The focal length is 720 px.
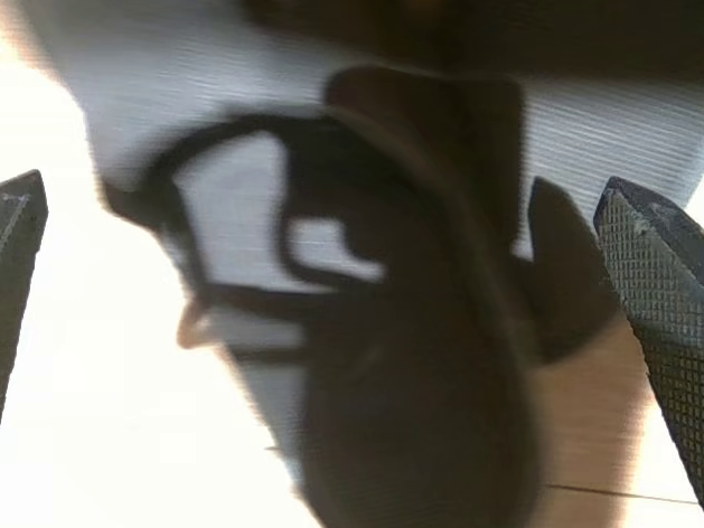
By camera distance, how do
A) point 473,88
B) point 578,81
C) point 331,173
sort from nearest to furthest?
point 331,173 → point 473,88 → point 578,81

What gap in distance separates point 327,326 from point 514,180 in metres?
0.04

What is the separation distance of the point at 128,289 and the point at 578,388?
0.473 feet

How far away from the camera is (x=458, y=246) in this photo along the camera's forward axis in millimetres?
133

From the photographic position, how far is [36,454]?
25.6cm

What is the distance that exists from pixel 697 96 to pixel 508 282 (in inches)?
3.74

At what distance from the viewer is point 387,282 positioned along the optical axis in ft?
0.45

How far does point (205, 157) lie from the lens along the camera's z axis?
5.21 inches

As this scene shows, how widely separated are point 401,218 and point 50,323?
0.16 m

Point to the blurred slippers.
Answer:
(413,402)

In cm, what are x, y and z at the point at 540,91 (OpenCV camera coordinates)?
(4.7, -4.4, 18.7)

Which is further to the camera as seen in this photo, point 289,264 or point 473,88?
point 473,88

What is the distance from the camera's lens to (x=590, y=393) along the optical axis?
0.23m

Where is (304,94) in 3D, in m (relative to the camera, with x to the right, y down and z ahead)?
(-0.009, -0.030, 0.128)

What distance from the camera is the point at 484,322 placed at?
0.14m

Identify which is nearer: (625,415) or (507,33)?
(507,33)

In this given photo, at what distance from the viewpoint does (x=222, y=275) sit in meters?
0.14

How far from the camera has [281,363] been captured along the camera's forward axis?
0.14 meters
